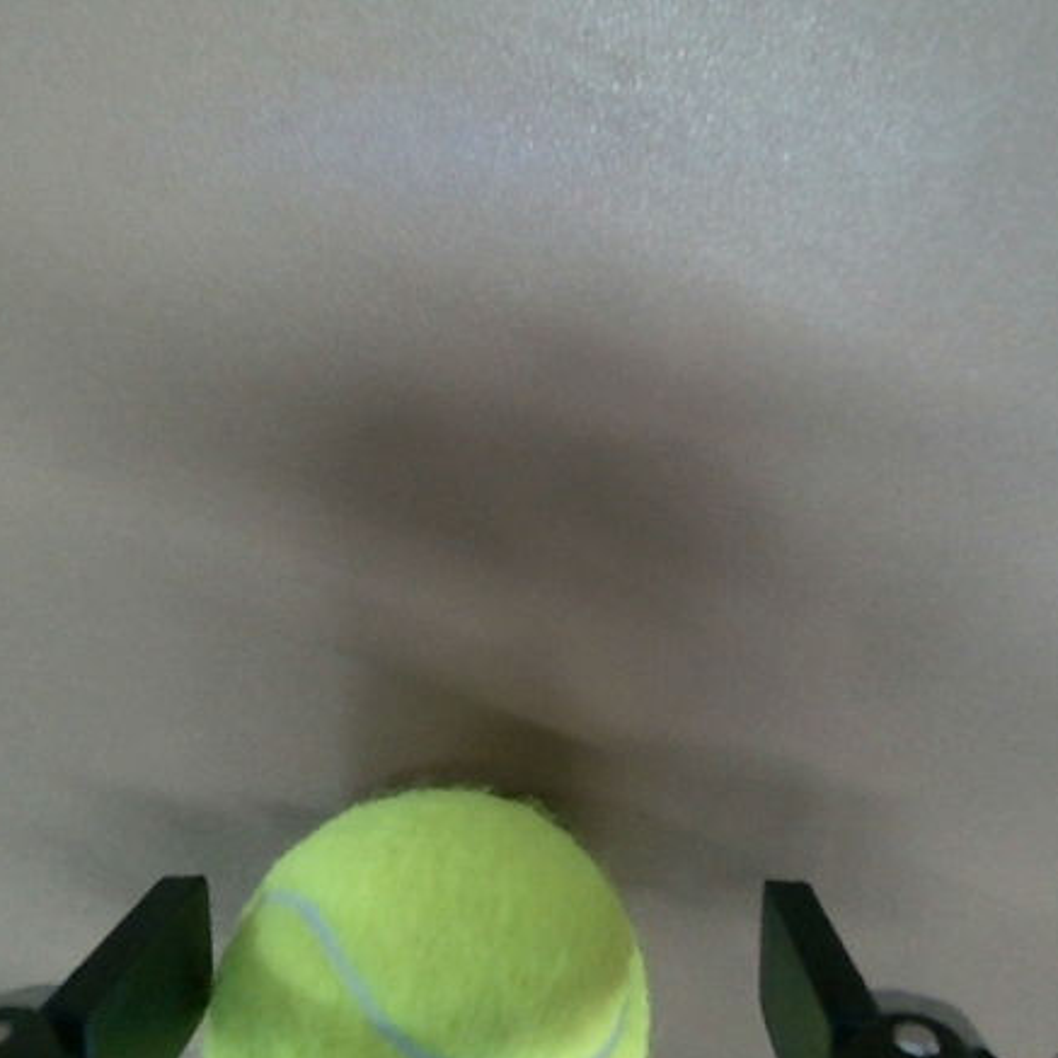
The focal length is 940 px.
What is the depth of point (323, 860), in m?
0.133
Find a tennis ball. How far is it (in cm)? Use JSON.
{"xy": [432, 981], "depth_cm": 12.0}
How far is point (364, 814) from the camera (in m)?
0.142
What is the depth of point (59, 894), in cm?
18.2
